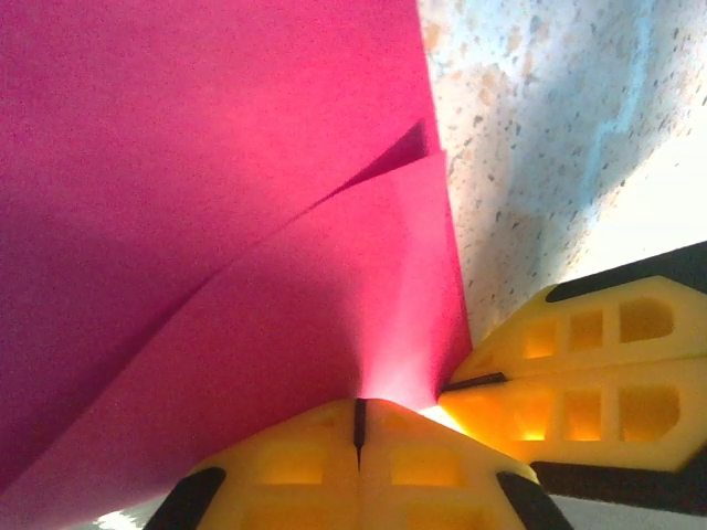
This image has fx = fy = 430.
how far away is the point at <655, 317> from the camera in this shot ~3.5 inches
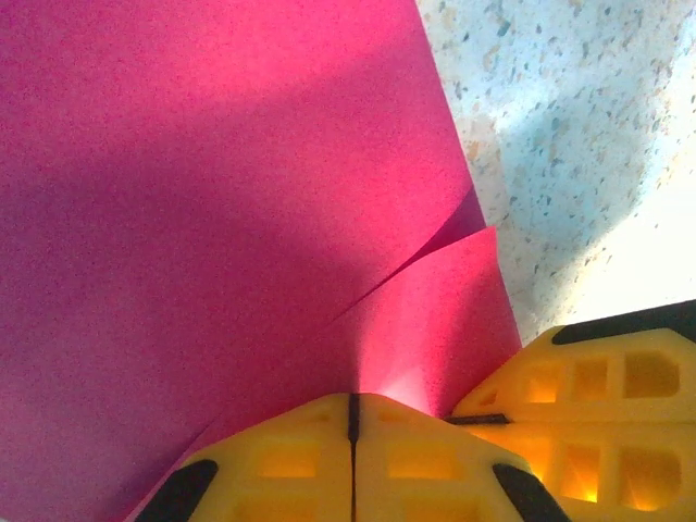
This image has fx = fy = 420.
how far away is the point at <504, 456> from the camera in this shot ~2.5 inches
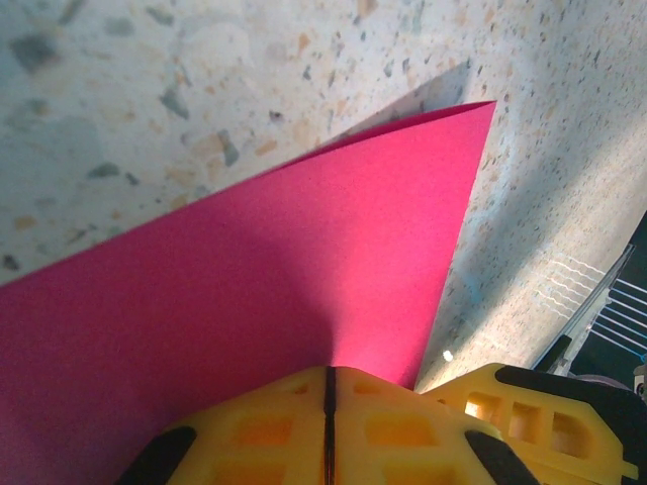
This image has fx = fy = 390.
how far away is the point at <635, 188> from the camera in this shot ~12.4 inches
